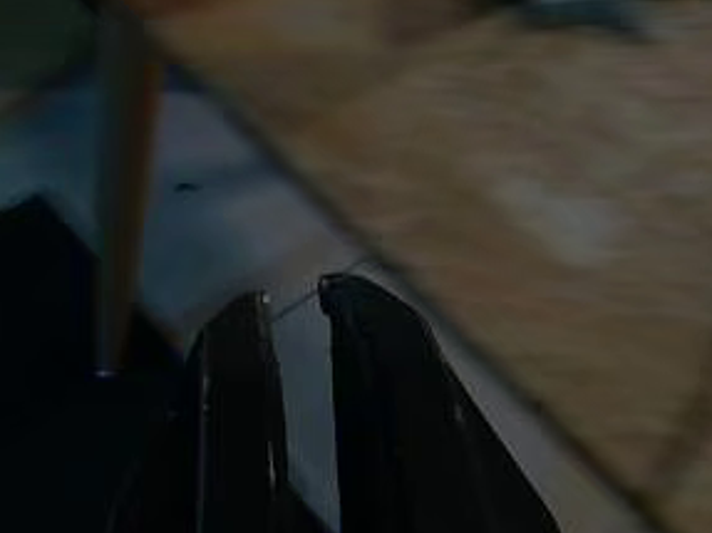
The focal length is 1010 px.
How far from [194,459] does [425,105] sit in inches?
9.03

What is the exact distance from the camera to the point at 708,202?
28.4cm

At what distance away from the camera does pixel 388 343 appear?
0.297ft

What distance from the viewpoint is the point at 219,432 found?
0.264 feet

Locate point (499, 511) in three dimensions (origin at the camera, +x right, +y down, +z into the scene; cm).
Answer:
(1.0, 1.7, 7.7)

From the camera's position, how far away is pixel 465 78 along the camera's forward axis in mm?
305

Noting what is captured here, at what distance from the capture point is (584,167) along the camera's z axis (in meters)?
0.29

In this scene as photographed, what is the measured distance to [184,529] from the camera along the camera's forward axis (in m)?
0.07

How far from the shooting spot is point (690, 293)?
0.27m

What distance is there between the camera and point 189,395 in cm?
8.7

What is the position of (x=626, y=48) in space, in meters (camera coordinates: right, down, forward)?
(0.082, -0.068, 0.319)

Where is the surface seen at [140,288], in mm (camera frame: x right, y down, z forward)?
(-195, 20, 909)

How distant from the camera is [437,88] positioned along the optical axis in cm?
30.3
